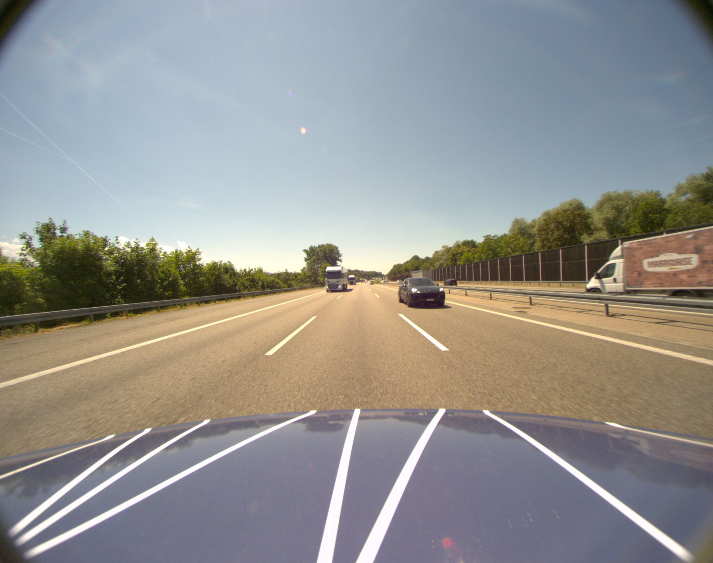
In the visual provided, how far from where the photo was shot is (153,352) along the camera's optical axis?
646cm

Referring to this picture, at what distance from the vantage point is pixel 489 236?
58.0m

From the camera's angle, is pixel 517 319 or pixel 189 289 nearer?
pixel 517 319

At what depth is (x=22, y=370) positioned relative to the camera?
5277 millimetres

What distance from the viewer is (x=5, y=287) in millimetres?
10585

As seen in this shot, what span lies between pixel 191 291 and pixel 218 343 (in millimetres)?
23719

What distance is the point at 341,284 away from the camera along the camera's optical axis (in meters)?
37.5

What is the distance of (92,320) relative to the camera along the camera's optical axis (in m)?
13.6

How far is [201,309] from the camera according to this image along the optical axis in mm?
17600

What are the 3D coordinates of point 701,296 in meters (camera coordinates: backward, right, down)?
(-8.86, 12.18, 0.43)

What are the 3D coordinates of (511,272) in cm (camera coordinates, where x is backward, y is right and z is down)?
(-4746, 2918, -233)

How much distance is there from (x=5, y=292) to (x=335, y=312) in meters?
13.9

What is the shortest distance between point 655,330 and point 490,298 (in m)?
11.4

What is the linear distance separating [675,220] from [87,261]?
45.7 metres

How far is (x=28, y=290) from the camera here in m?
11.3

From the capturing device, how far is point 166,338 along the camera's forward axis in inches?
316

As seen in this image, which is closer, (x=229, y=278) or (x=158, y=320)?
(x=158, y=320)

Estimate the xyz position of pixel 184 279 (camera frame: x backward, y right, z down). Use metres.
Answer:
(-25.64, -17.75, -0.50)

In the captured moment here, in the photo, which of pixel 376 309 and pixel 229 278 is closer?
pixel 376 309

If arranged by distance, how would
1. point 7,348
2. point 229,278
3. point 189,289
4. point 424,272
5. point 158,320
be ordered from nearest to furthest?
point 7,348 → point 158,320 → point 189,289 → point 229,278 → point 424,272

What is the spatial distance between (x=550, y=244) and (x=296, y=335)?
48.6 m

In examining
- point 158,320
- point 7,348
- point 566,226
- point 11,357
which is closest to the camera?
point 11,357

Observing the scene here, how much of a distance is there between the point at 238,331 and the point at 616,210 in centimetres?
5564
